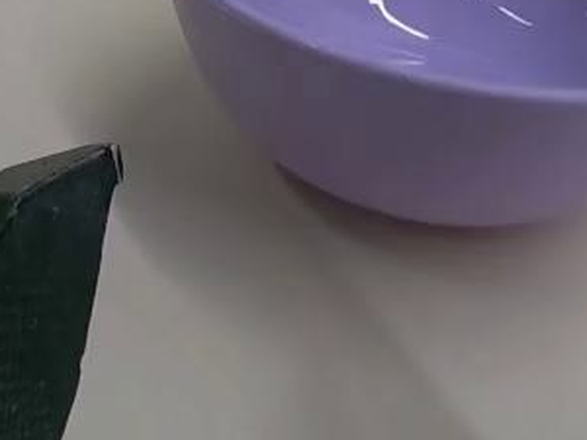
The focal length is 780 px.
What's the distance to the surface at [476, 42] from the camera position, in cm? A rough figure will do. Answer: 22 cm or so.
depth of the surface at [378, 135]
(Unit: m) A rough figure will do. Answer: 0.13 m from the camera.
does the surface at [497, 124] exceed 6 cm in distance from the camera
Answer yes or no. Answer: yes
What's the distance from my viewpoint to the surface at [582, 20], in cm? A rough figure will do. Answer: The depth is 21 cm.
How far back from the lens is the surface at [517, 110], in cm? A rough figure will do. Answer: I'd estimate 12 cm.
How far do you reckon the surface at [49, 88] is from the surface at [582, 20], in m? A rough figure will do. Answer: Somewhere around 0.15 m.
